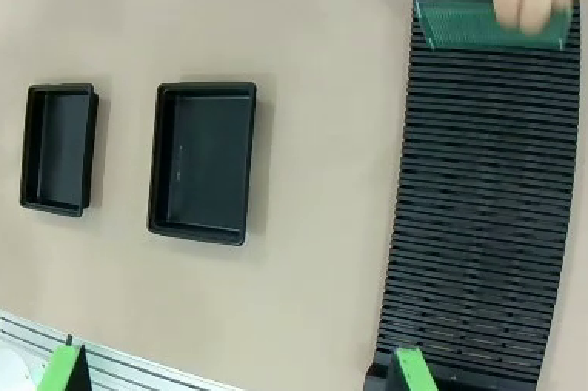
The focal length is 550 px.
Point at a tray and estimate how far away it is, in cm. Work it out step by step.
Location: (203, 120)
Edges: (195, 239), (207, 82)
Span in the image = √((207 − 195)² + (239 − 82)²) = 157 px
Actual span ≈ 19.0 cm
Distance = focal length × actual span / span in the image = 550 × 19.0 / 157 = 66.6 cm
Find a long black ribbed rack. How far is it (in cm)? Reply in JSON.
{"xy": [491, 123], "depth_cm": 49.3}
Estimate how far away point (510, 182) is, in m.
0.487
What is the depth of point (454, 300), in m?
0.517
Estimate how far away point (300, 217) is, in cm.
62.3
